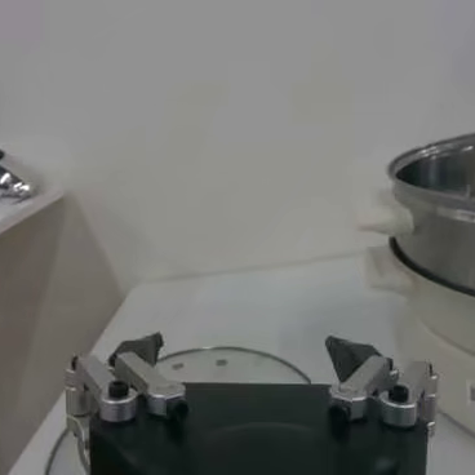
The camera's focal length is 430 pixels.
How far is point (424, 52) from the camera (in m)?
0.640
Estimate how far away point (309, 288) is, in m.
0.674
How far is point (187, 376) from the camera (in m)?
0.500
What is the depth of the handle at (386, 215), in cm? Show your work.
Physical size ≈ 4.2 cm
Edges: (370, 207), (412, 230)
Apparent size = sqrt((412 - 370)^2 + (230 - 207)^2) = 48 px
Distance = focal length * physical size / apparent size = 430 * 4.2 / 48 = 37.6 cm
